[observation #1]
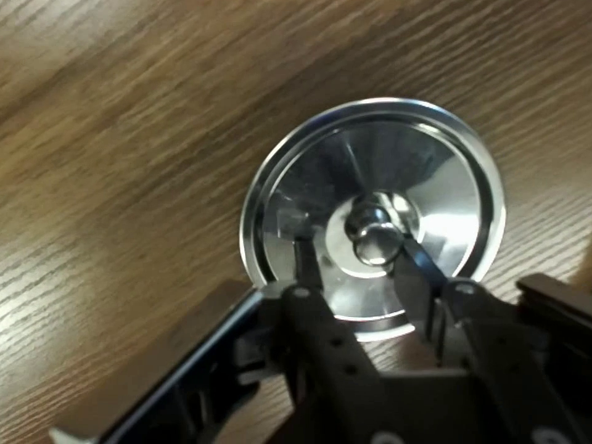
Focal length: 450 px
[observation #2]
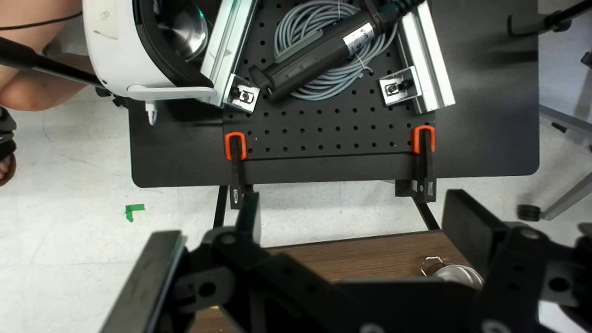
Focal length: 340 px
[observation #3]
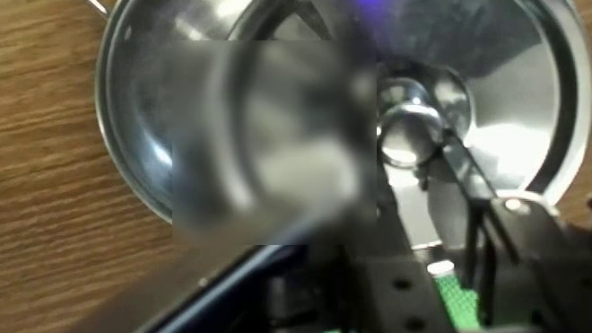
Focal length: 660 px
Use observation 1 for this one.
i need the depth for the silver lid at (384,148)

15.6 cm

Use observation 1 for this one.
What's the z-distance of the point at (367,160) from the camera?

15.7 cm

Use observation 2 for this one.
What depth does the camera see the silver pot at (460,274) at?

55.0 cm

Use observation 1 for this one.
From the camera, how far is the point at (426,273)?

14.3 cm

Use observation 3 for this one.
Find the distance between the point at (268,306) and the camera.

11.8 cm

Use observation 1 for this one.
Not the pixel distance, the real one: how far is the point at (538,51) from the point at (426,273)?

8.2 cm

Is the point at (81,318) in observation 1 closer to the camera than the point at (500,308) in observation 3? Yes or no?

no

